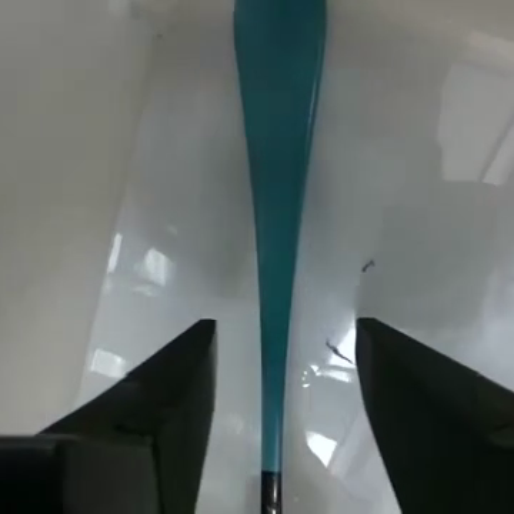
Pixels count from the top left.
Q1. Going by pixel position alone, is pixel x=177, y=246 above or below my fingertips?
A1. Pixel x=177, y=246 appears above the fingertips in the photo.

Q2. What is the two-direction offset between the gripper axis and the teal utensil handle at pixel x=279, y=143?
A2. It's 0.3 cm left and 4.5 cm up in the gripper's frame.

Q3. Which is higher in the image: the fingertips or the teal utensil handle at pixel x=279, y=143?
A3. In the image, the teal utensil handle at pixel x=279, y=143 appears higher than the fingertips.

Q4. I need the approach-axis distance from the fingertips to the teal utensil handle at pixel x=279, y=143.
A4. The teal utensil handle at pixel x=279, y=143: 0.9 cm.

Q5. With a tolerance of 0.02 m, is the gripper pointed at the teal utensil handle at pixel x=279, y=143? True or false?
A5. false

